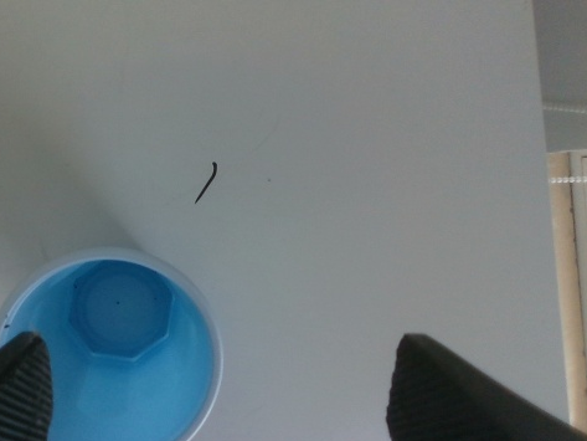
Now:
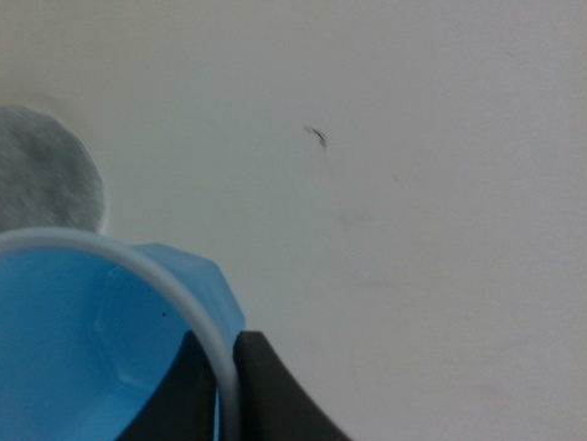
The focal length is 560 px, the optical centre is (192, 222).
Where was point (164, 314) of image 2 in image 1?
moved
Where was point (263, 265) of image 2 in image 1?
out of view
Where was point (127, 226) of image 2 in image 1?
out of view
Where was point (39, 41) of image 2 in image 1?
out of view
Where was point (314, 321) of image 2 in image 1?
out of view
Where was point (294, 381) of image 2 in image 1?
on the gripper
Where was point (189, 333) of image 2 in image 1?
on the gripper
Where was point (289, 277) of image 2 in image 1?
out of view
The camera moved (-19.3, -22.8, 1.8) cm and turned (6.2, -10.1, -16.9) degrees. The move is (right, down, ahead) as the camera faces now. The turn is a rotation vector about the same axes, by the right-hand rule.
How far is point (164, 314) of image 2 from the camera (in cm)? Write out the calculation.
Same point in image 1: it moved, so can't triangulate
Depth: about 17.4 cm
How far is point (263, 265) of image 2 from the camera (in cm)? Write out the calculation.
Same point in image 1: out of view, so can't triangulate
Depth: about 26.6 cm
